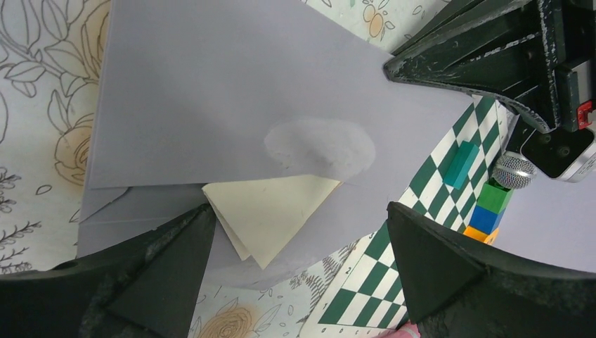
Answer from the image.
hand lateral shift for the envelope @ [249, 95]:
2.3cm left
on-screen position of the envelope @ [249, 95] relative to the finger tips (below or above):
above
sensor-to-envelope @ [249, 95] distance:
14.2cm
